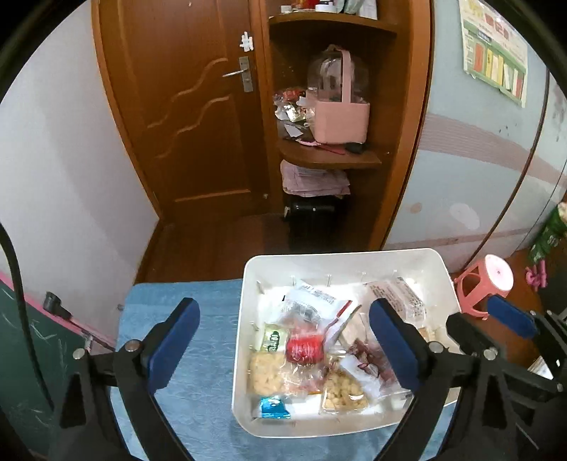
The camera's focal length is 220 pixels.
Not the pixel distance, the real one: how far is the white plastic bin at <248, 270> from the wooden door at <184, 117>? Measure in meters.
1.047 m
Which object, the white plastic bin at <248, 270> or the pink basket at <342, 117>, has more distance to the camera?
The pink basket
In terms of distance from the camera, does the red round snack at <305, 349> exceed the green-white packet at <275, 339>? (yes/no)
No
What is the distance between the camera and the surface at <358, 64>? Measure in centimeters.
44.0 cm
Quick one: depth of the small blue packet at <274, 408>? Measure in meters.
0.229 m
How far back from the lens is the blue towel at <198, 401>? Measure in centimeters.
24.8 cm
